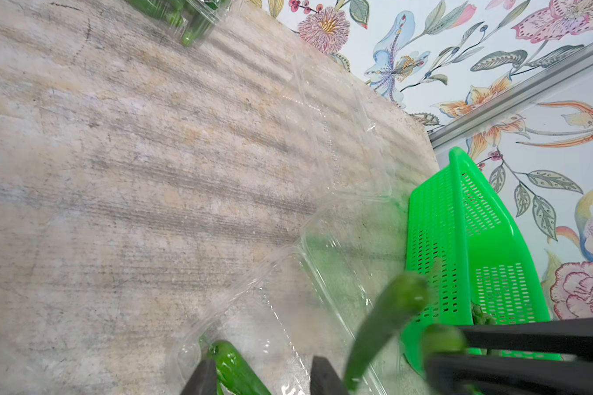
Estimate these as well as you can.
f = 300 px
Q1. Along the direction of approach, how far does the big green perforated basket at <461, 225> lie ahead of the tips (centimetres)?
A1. Roughly 24.7 centimetres.

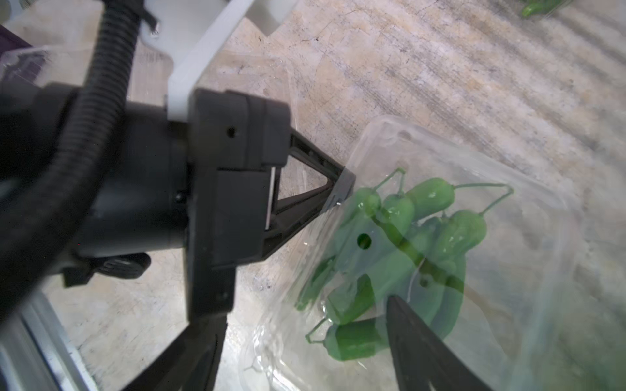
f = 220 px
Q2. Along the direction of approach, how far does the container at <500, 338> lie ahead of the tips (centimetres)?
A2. Roughly 5.1 centimetres.

